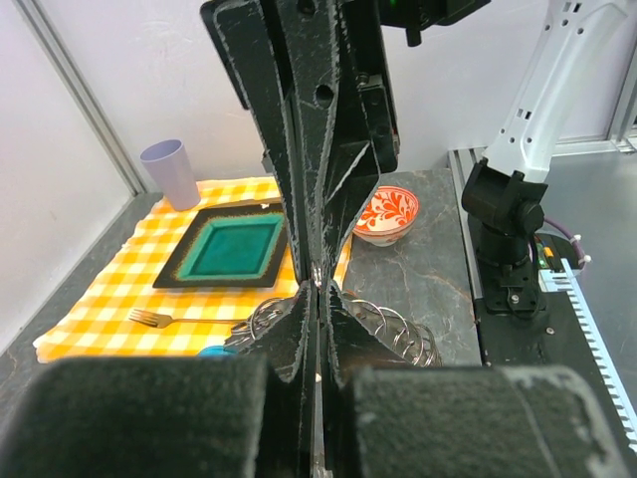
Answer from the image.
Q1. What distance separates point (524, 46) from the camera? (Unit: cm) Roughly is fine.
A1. 65 centimetres

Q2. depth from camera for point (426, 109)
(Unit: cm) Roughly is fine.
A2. 74 centimetres

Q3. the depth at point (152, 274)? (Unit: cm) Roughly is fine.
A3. 67 centimetres

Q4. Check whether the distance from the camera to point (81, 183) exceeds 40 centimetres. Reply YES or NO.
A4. YES

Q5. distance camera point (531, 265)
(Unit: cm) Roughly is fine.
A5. 52 centimetres

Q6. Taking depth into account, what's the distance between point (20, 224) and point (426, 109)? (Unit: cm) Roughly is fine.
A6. 76 centimetres

